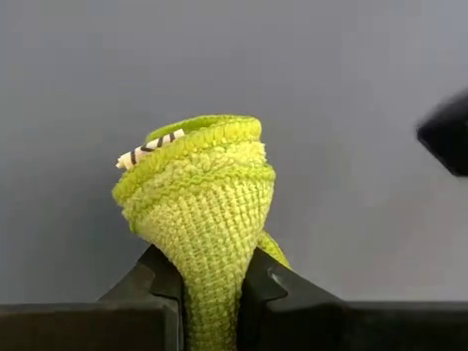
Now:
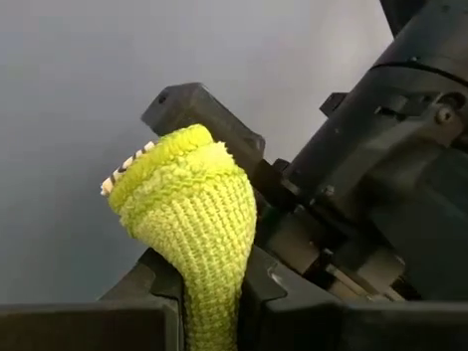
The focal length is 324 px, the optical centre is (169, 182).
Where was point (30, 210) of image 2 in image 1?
hidden
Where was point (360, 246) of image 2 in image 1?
moved
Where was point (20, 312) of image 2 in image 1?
on the gripper
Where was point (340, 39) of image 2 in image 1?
out of view
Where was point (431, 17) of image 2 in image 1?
out of view
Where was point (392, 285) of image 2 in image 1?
out of view
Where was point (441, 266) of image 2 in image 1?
moved
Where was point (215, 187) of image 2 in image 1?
moved
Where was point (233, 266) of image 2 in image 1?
on the gripper
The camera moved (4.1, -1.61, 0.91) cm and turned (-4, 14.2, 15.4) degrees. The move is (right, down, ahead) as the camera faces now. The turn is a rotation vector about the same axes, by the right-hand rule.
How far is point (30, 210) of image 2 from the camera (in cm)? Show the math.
In image 1: hidden, so can't triangulate
Estimated depth ~ 14.5 cm
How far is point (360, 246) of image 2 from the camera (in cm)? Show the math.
In image 1: it moved, so can't triangulate
Estimated depth ~ 12.1 cm
